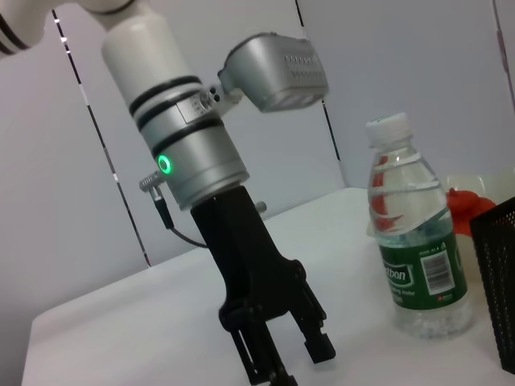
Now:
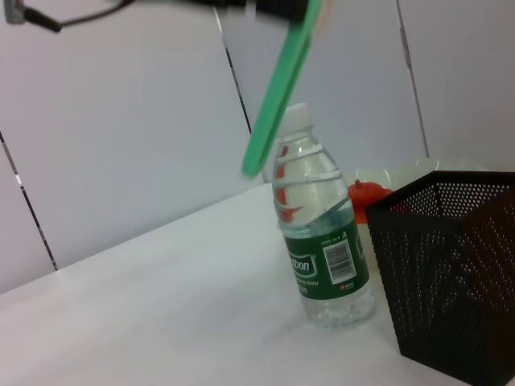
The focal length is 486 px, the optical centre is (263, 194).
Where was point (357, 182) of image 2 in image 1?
[452, 190]
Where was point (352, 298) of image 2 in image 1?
[449, 310]
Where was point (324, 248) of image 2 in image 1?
[422, 259]
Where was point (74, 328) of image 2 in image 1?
[170, 322]
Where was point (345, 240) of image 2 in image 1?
[444, 251]
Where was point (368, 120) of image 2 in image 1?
[460, 125]
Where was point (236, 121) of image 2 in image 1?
[317, 125]
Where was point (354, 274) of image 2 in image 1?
[452, 286]
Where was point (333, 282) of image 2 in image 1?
[430, 293]
